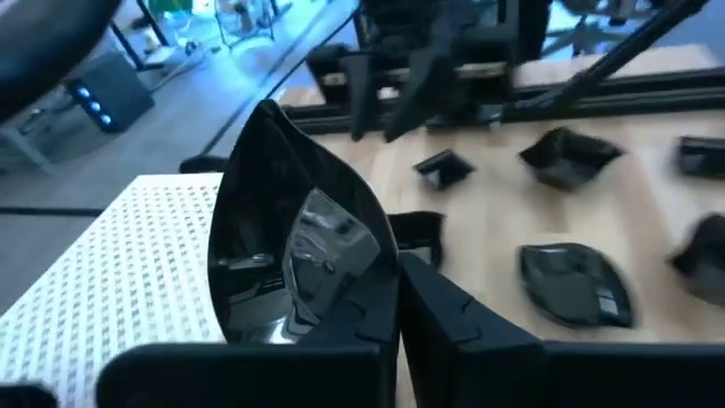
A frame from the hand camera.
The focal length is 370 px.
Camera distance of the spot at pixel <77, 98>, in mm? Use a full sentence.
The spot at pixel <77, 98> lies at roughly 2873 millimeters from the camera.

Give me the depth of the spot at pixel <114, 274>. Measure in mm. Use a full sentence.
The spot at pixel <114, 274> has a depth from the camera of 304 millimeters.

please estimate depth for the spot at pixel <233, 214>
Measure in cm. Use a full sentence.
Along the camera's viewing axis, the spot at pixel <233, 214> is 12.7 centimeters out.

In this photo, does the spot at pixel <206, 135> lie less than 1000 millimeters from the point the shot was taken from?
no

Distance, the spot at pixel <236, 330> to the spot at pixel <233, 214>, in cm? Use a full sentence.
A straight line from the spot at pixel <236, 330> to the spot at pixel <233, 214> would be 4.0 centimeters long.

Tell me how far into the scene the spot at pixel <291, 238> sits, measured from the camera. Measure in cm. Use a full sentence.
The camera is separated from the spot at pixel <291, 238> by 12.4 centimeters.

